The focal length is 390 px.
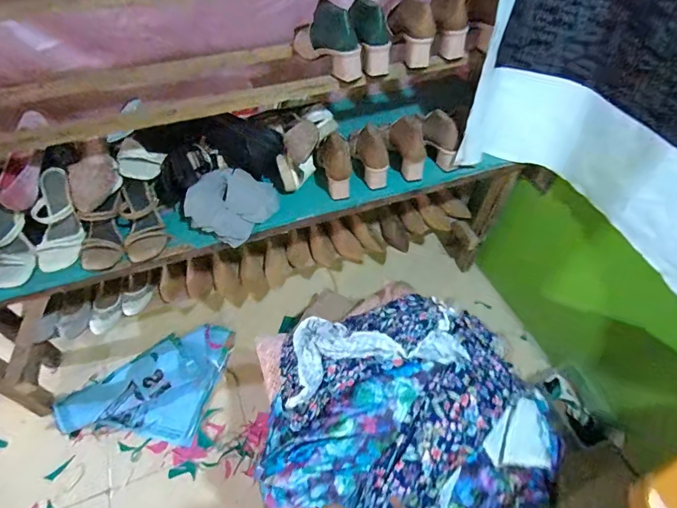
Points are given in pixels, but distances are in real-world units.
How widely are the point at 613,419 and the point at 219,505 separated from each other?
1162mm

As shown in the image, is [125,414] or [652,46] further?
[125,414]

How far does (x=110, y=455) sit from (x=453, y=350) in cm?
106.3

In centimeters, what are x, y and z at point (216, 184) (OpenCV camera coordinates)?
(-28.1, -16.0, 89.9)

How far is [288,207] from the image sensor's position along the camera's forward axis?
0.947 metres

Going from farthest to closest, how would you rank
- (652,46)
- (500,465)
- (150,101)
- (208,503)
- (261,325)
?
(261,325) → (208,503) → (150,101) → (652,46) → (500,465)

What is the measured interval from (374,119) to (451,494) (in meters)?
1.004

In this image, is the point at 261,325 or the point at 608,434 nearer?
the point at 608,434

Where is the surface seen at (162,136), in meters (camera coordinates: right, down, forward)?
(-0.405, -0.272, 0.896)

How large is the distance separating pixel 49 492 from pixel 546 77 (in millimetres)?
1690

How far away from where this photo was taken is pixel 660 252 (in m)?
0.815

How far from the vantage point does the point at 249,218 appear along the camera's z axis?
871 mm

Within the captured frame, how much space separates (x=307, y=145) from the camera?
2.946 ft

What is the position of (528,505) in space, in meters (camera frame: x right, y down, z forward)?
(0.336, 0.444, 0.683)

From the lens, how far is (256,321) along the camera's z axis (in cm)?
147.5

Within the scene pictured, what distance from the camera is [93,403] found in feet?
3.948

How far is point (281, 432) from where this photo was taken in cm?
74.4

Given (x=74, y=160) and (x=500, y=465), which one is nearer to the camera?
(x=500, y=465)

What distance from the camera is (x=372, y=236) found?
1.344 meters

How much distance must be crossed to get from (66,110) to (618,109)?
1243 mm

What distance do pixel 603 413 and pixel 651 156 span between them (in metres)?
0.772

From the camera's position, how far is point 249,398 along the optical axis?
123.0 cm

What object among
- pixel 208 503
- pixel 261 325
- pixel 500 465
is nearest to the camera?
pixel 500 465
